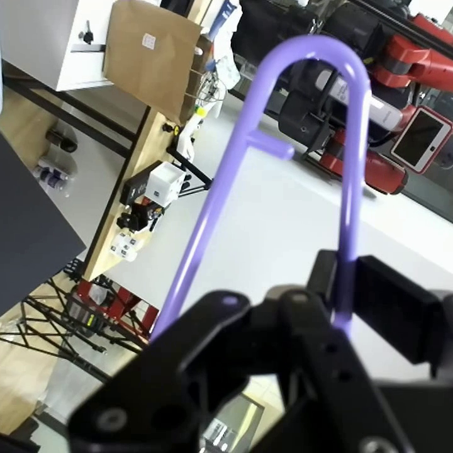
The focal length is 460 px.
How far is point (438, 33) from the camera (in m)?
2.06
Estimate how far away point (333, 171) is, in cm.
227.9
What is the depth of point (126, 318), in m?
3.05
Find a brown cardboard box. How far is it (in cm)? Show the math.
Location: (153, 67)
Edge pixels: (106, 42), (200, 77)
Size in pixels = sqrt((200 - 106)^2 + (77 - 42)^2) = 100 px
True size: about 29.1 cm
Depth = focal length * true size / size in pixels = 460 * 29.1 / 100 = 133.9 cm
